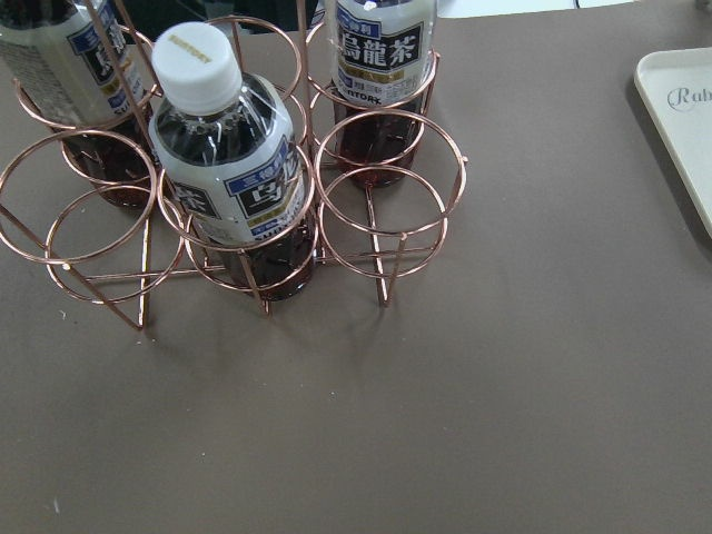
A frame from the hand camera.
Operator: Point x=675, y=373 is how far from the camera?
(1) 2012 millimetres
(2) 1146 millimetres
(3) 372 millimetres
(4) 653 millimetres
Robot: (3) 372 millimetres
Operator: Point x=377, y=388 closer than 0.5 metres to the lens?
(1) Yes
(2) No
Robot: (1) Yes
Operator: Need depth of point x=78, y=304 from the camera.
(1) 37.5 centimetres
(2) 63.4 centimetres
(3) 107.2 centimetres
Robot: (1) 37.5 centimetres
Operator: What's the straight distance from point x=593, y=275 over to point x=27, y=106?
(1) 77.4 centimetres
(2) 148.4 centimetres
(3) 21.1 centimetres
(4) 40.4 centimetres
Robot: (4) 40.4 centimetres
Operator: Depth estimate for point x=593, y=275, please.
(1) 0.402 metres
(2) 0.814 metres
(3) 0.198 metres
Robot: (1) 0.402 metres
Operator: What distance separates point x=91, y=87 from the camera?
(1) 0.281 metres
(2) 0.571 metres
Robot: (1) 0.281 metres
